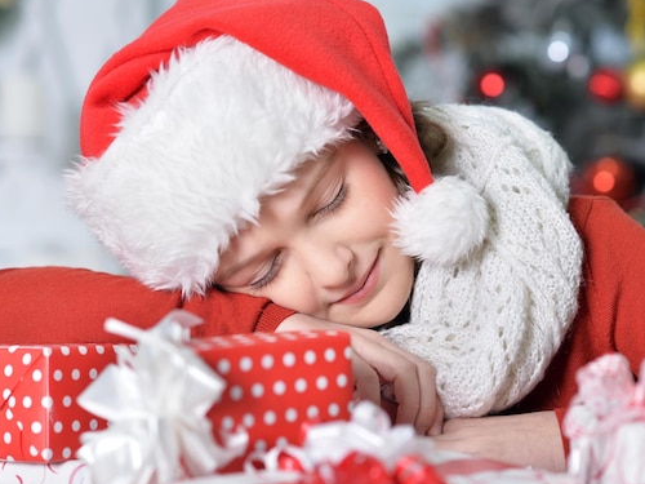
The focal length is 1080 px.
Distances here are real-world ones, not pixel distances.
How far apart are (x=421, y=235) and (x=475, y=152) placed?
0.63 ft

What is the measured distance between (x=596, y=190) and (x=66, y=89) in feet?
5.46

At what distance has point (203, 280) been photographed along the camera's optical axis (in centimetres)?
105

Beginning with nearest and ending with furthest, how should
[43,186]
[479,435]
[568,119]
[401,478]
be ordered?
[401,478]
[479,435]
[568,119]
[43,186]

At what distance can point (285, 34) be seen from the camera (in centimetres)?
101

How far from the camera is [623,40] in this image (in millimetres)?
2518

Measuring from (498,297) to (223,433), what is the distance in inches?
16.9

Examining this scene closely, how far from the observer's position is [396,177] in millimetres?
1150

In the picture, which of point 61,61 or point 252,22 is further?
point 61,61

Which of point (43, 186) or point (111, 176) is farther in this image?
point (43, 186)

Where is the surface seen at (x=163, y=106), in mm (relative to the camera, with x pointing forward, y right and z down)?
(985, -145, -123)

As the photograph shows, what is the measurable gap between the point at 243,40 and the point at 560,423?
454 mm

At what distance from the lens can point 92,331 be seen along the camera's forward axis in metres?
1.13

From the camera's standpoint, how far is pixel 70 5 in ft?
10.8

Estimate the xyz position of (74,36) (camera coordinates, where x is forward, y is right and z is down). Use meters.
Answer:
(3.30, -0.76, -0.62)

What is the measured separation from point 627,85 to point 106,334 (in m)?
1.71

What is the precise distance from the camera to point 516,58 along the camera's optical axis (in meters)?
2.61

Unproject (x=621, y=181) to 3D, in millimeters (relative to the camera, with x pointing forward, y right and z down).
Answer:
(2522, 700, -142)

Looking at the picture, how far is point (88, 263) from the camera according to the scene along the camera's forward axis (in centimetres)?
291

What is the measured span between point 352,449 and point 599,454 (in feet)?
0.57

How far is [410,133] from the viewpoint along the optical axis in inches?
41.6

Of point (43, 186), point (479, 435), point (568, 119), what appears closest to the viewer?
point (479, 435)

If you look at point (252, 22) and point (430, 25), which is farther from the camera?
point (430, 25)
